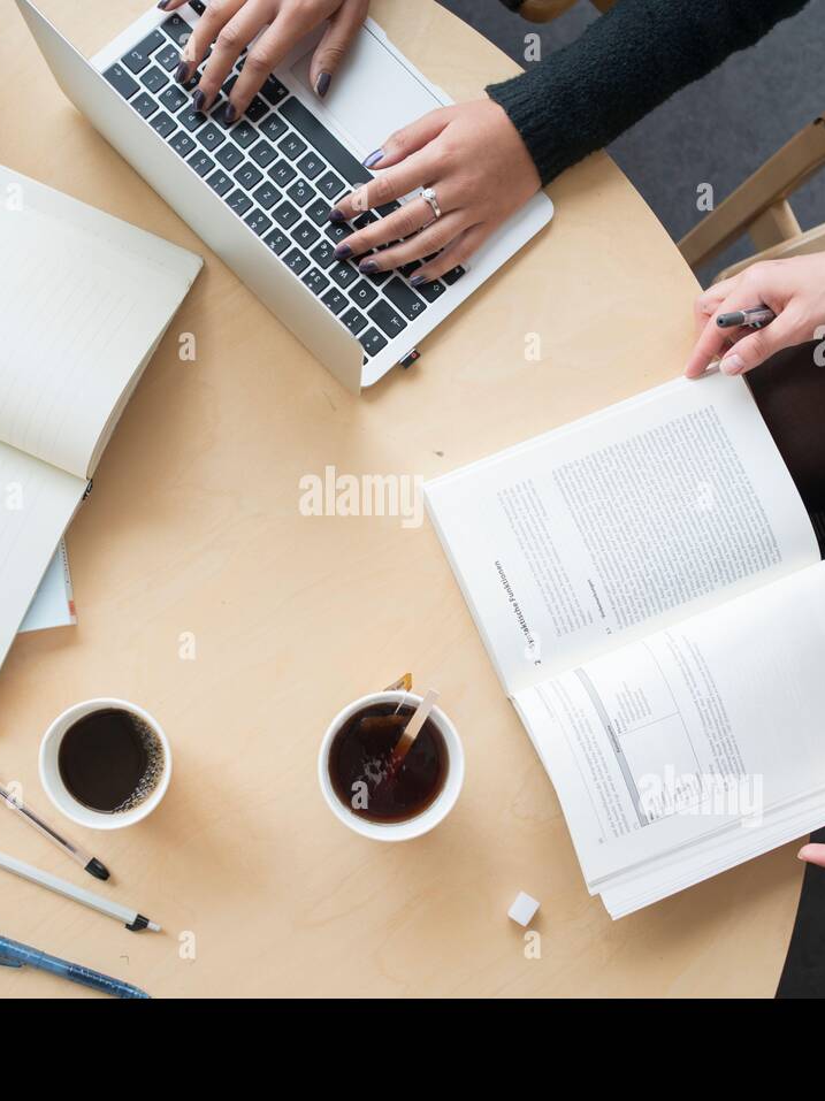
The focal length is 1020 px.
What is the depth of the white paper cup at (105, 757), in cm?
80.1
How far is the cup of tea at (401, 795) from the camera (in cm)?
85.0
